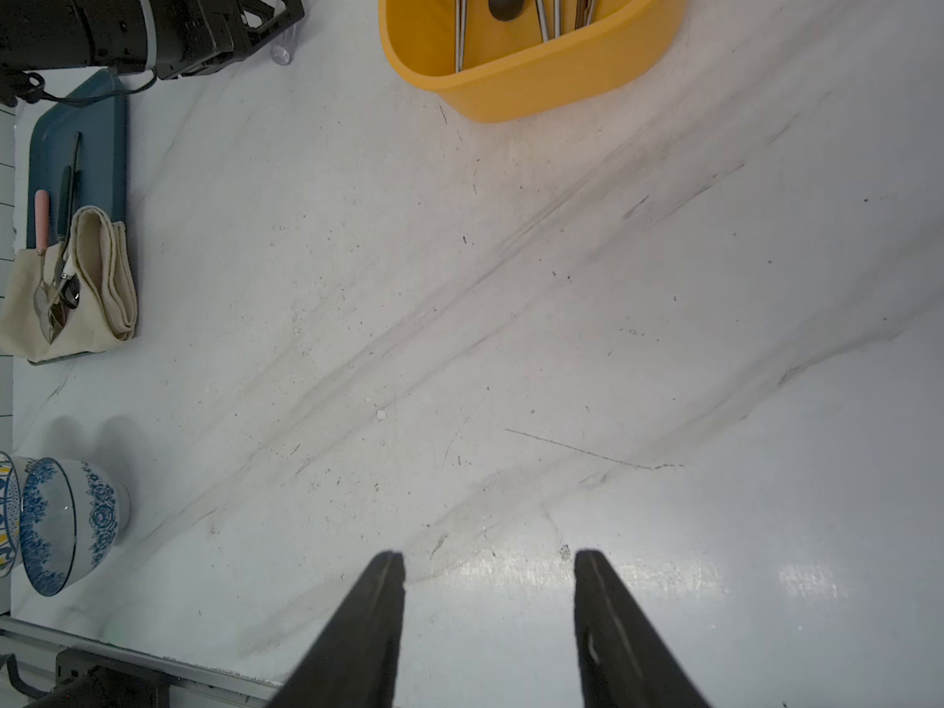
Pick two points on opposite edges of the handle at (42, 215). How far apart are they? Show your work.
True size: about 7.9 cm
Opposite edges: (42, 189), (42, 251)
Size in the image = 251 - 189 = 62 px
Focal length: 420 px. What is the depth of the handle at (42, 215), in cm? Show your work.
Depth = focal length * true size / size in the image = 420 * 7.9 / 62 = 53.5 cm
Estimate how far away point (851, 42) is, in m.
0.192
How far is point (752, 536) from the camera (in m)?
0.197
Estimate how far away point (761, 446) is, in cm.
19.8
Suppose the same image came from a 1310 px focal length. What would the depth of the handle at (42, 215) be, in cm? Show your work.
Depth = focal length * true size / size in the image = 1310 * 7.9 / 62 = 166.9 cm
